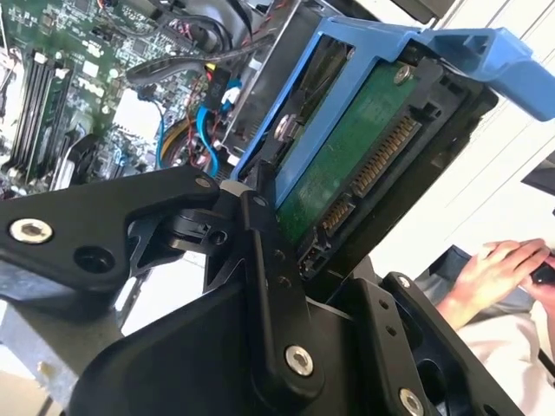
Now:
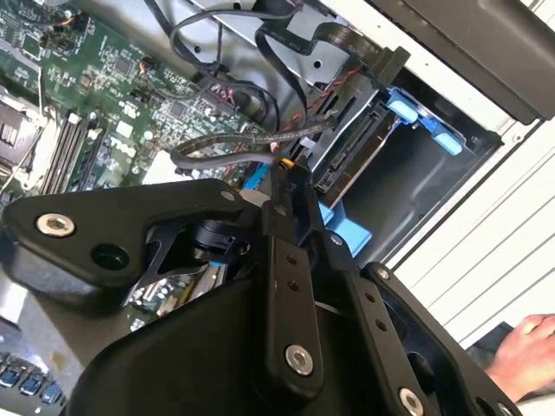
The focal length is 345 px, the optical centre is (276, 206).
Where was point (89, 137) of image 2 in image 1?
[57, 76]
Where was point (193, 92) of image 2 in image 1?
[153, 28]
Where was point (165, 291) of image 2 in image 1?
hidden
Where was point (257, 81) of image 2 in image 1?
[211, 16]
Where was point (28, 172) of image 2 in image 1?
[1, 116]
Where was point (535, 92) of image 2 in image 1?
out of view
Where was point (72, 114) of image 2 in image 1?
[37, 54]
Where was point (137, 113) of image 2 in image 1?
[101, 52]
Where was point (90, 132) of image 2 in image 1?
[57, 71]
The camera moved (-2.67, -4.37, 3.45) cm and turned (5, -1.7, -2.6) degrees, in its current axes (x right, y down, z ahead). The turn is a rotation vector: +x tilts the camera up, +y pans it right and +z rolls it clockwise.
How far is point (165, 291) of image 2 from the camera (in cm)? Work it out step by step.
In image 1: hidden, so can't triangulate
Estimated depth ≈ 41.1 cm
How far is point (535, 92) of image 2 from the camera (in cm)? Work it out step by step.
In image 1: out of view, so can't triangulate
Estimated depth ≈ 15.9 cm
